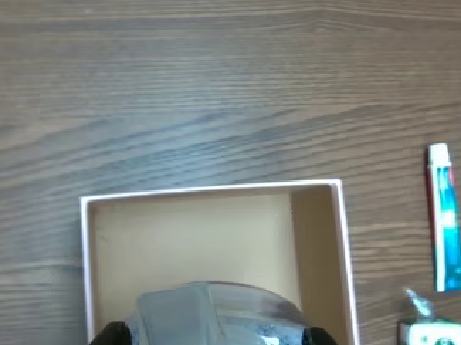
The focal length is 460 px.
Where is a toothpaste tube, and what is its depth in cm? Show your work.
Pixel: (443, 203)
Endpoints: (440, 143), (452, 289)
Apparent size = √((452 − 440)² + (289 − 143)²) = 146 px
True size ≈ 14.6 cm
Distance from the camera = focal length × true size / apparent size = 460 × 14.6 / 146 = 46.0 cm
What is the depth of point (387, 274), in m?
0.454
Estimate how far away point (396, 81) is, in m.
0.479
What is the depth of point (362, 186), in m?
0.458
